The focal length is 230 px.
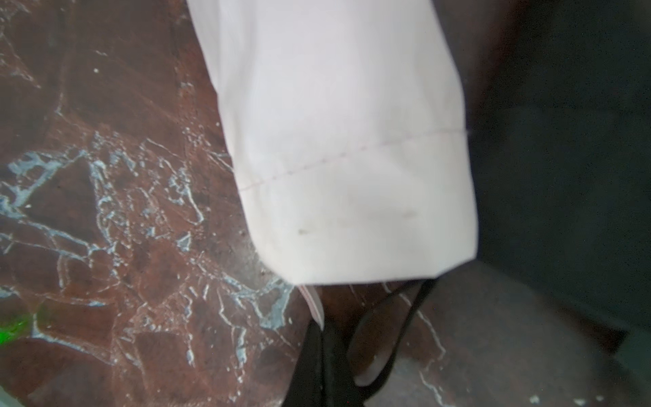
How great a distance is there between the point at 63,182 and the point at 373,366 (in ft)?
0.539

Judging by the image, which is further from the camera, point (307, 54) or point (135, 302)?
point (135, 302)

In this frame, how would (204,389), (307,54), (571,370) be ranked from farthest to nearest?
(204,389) > (571,370) > (307,54)

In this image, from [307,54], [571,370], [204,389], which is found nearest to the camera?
[307,54]

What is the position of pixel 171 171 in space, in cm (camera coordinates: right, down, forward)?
(-6.6, -1.2, 10.1)

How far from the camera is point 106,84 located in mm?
102

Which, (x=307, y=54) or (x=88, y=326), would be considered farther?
(x=88, y=326)

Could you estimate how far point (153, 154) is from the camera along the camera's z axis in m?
0.102

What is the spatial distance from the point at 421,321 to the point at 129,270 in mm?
134

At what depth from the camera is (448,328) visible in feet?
0.298

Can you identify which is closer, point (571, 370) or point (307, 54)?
point (307, 54)

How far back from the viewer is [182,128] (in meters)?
0.099

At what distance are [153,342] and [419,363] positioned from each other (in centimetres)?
12.3

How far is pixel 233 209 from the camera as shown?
3.89 inches

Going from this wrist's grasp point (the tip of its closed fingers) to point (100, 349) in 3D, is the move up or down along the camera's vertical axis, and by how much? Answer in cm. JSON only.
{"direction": "down", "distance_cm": 2.1}

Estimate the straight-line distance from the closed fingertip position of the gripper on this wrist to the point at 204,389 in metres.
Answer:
0.068

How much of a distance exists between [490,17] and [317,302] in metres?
0.116

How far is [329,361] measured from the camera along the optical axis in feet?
0.231

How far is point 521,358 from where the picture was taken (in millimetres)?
88

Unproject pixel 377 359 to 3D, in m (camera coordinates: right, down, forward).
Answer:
(0.024, 0.062, 0.096)

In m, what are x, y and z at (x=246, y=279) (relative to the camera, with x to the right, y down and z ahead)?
(-0.033, 0.033, 0.101)

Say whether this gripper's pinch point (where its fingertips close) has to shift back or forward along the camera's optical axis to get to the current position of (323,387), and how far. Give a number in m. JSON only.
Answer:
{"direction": "back", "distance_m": 0.025}

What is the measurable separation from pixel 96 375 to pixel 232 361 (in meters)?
0.078

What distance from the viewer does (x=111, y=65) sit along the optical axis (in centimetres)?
10.0

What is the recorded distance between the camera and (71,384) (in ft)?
0.398

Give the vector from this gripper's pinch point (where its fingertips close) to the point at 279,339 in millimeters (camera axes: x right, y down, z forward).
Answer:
(-19, 7, 6)
